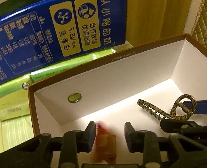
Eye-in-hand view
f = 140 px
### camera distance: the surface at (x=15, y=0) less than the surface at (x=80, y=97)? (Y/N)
Y

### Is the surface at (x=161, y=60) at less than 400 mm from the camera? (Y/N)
Y

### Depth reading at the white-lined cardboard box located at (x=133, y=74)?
approx. 215 mm

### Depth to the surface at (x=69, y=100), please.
approx. 198 mm

